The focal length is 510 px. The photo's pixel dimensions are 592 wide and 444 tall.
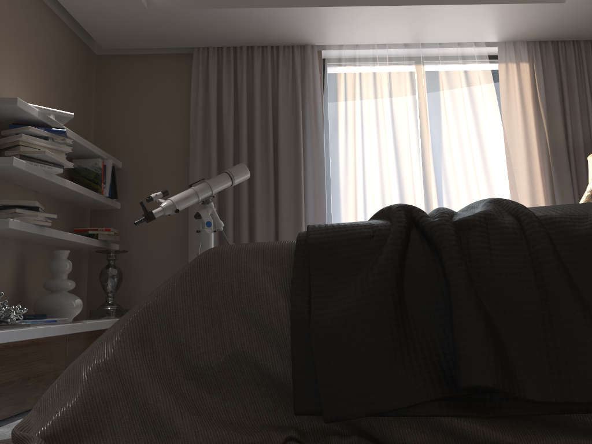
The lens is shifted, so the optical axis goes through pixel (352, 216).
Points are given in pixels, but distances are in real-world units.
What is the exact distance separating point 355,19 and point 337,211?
1439 millimetres

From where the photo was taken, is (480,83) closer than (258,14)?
No

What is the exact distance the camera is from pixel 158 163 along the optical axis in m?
4.02

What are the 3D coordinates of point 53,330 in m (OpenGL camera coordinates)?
(-1.51, -0.58, -2.57)

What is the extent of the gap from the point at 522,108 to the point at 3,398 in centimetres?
383

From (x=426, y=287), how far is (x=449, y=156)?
3.51 meters

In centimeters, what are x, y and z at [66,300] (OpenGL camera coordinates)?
(-169, -49, -300)

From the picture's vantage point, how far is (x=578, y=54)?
4.23 meters

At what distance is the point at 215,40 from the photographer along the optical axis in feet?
13.1

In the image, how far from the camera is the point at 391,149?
4.10 metres

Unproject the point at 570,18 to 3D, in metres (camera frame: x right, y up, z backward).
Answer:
(1.66, 1.50, -3.85)

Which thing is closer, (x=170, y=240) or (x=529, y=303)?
(x=529, y=303)

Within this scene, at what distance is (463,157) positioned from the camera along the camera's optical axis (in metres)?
4.04

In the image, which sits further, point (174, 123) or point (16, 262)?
point (174, 123)

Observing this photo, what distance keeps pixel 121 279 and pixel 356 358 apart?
3482mm

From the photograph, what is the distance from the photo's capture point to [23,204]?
2.75m

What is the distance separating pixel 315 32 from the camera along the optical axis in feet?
12.9

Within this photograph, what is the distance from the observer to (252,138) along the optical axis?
401 centimetres

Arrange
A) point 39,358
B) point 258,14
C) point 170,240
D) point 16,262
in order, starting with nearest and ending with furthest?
1. point 39,358
2. point 16,262
3. point 258,14
4. point 170,240

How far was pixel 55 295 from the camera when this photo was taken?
301 cm

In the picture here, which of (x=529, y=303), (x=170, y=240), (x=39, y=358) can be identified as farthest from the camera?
(x=170, y=240)

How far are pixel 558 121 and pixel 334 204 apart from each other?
190 cm

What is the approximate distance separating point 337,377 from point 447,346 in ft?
0.44
